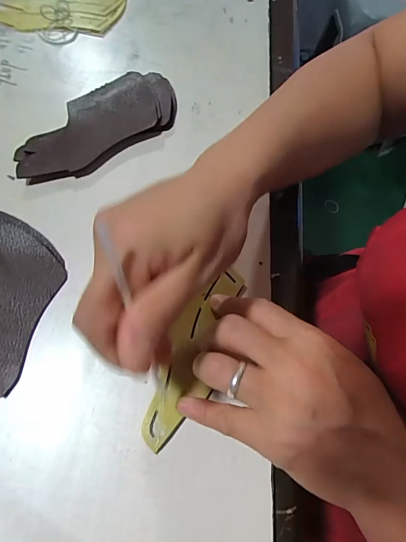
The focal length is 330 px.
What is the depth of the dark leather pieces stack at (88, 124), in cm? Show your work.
Edges: (16, 177), (173, 88)
Actual span ≈ 17.1 cm
Span in pixels = √((173 - 16)² + (177 - 88)²) = 180 px
Depth = focal length · actual span / span in pixels = 330 · 17.1 / 180 = 31.4 cm
